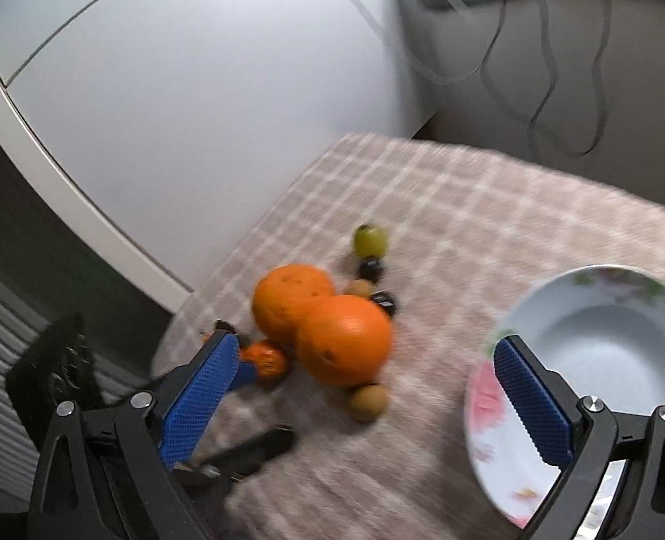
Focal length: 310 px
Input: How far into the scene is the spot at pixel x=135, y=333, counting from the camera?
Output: 49.3 cm.
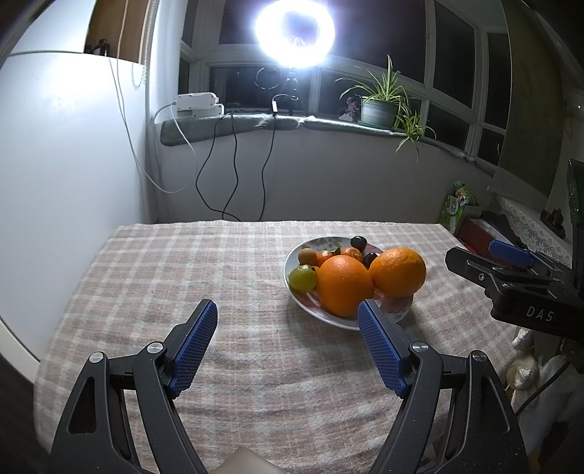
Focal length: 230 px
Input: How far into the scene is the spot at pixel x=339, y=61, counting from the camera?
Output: 103.5 cm.
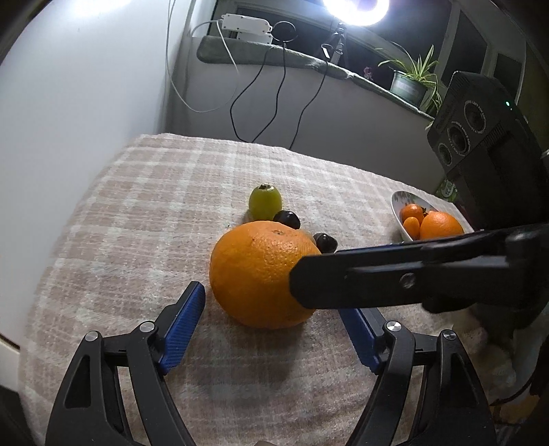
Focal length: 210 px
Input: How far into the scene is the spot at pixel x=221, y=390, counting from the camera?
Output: 9.2 cm.
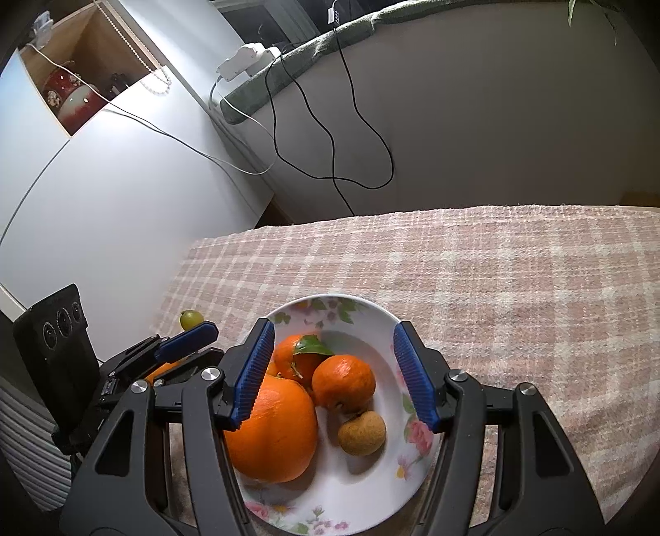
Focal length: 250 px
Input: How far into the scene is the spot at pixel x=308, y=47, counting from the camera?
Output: 33.7 cm.
